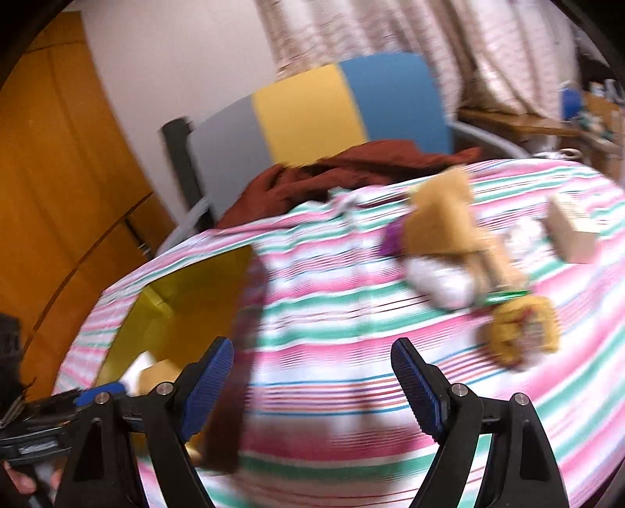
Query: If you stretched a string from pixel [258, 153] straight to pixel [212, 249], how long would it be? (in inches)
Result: 23.9in.
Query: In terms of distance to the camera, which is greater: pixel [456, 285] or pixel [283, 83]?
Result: Pixel [283, 83].
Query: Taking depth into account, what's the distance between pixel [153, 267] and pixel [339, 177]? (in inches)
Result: 22.4in.
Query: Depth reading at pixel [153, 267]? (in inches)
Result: 23.3in.
